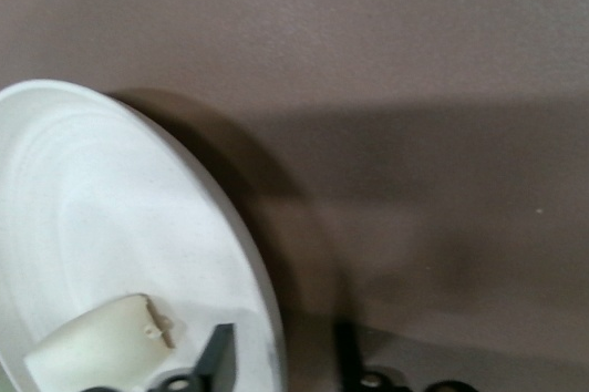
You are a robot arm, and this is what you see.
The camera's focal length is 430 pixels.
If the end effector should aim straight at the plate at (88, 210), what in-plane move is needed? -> 9.7 centimetres left and 4.5 centimetres up in the end effector's frame.
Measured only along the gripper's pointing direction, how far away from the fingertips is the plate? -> The plate is 4.6 centimetres ahead.
